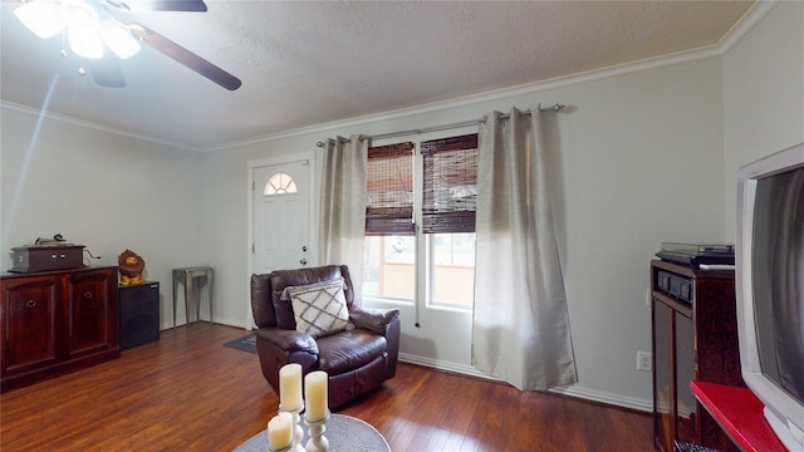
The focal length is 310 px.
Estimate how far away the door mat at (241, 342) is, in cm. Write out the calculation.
Edge pixels: (223, 343), (256, 343)
True size ≈ 34.8 cm
Size in pixels = 256 − 223 = 33 px
Depth = focal length × true size ÷ size in pixels = 310 × 34.8 ÷ 33 = 326.9 cm
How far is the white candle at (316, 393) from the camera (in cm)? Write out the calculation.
Edge pixels: (315, 371), (316, 422)
True size ≈ 17.7 cm
Size in pixels = √((316 − 315)² + (422 − 371)²) = 51 px
Depth = focal length × true size ÷ size in pixels = 310 × 17.7 ÷ 51 = 107.6 cm
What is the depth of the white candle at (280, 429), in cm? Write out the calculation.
Edge pixels: (280, 412), (280, 451)
True size ≈ 12.2 cm
Size in pixels = 451 − 412 = 39 px
Depth = focal length × true size ÷ size in pixels = 310 × 12.2 ÷ 39 = 97.0 cm
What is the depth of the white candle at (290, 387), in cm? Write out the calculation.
Edge pixels: (290, 363), (291, 411)
True size ≈ 16.7 cm
Size in pixels = √((291 − 290)² + (411 − 363)²) = 48 px
Depth = focal length × true size ÷ size in pixels = 310 × 16.7 ÷ 48 = 107.9 cm
